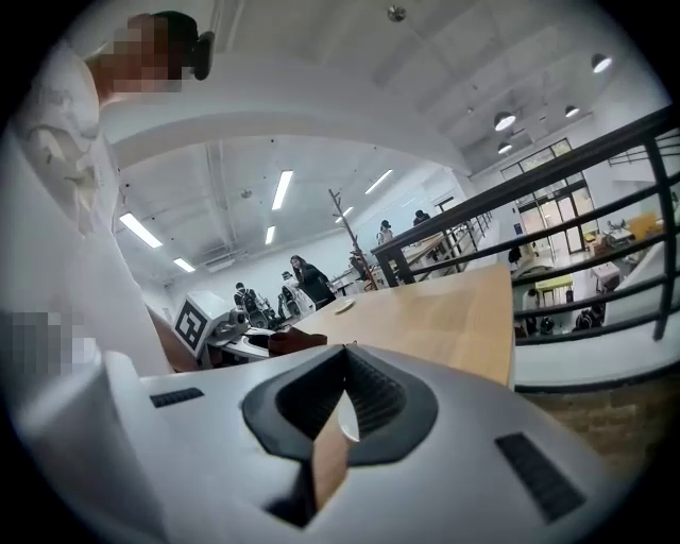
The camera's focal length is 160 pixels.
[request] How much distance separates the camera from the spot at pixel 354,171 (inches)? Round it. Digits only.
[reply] 172
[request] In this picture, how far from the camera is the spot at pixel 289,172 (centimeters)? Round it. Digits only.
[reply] 237
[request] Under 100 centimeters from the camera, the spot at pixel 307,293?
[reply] no
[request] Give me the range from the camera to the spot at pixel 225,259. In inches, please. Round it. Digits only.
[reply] 191
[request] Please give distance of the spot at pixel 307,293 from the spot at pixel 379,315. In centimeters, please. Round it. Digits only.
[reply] 202
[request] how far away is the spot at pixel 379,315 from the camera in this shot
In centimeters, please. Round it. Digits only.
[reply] 63
